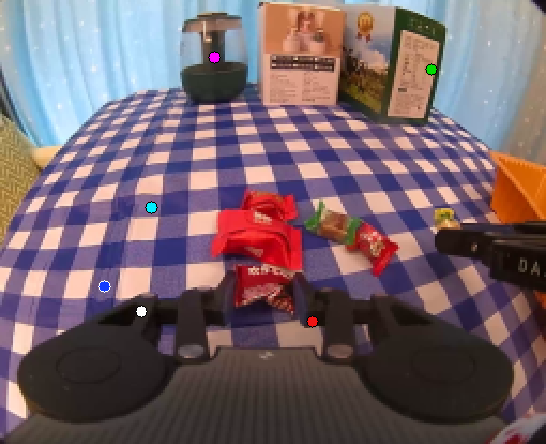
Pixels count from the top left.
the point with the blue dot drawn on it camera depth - 6.4 inches
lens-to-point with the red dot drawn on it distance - 3.7 inches
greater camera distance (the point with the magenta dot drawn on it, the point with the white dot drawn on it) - the point with the magenta dot drawn on it
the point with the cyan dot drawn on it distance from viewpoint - 8.7 inches
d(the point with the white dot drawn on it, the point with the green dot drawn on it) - 19.2 inches
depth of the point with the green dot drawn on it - 12.1 inches
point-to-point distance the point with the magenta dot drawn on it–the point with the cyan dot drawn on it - 12.4 inches
